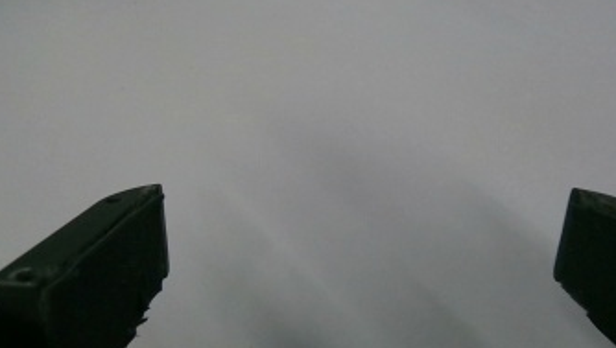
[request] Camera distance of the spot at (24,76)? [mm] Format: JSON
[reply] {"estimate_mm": 203}
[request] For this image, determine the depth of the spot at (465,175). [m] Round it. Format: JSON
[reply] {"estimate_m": 0.15}
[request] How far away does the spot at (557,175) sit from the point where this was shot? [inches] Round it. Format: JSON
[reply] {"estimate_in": 6}
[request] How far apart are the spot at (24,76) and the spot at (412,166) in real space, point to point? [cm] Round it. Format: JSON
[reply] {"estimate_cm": 19}
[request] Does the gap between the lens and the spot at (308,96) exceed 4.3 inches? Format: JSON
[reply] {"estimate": true}
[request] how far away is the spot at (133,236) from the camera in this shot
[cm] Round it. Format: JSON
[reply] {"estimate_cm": 8}
